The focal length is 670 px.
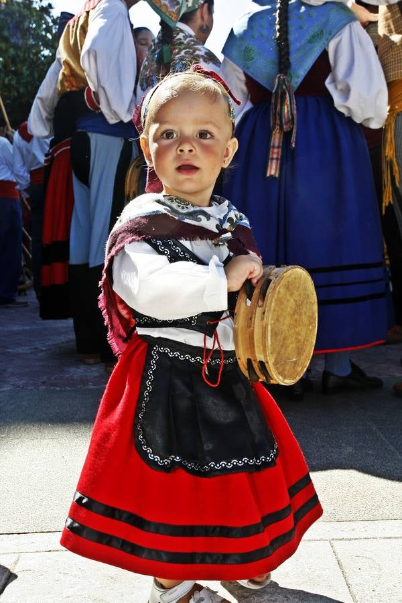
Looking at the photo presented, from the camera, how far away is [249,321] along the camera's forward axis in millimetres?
1502

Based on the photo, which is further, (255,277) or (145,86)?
(145,86)

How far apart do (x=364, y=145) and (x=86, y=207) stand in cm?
175

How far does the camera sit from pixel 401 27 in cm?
312

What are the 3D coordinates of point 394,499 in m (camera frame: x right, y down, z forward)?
(0.61, 0.62, 2.09)

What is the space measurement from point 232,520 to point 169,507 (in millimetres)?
148

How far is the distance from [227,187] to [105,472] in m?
1.94

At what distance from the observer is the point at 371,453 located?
8.15ft

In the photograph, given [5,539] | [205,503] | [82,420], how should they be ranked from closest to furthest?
[205,503] → [5,539] → [82,420]

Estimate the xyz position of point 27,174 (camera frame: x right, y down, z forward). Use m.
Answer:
(-1.90, -1.39, 7.28)

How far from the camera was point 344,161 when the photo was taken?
3.02m

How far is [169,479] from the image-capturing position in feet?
5.02

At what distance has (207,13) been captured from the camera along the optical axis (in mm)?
3498

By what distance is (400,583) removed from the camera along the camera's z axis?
1.64 m

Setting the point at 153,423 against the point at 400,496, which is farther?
the point at 400,496

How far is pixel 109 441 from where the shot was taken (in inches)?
61.7

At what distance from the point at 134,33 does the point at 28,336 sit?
2.61m

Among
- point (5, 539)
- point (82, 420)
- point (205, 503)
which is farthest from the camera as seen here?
point (82, 420)

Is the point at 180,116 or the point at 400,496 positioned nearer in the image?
the point at 180,116

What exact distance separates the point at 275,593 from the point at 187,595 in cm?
23

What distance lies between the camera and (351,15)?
2.96 metres

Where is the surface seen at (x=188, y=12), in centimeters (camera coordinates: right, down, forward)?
(-6, -148, 340)

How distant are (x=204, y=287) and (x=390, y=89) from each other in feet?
7.26
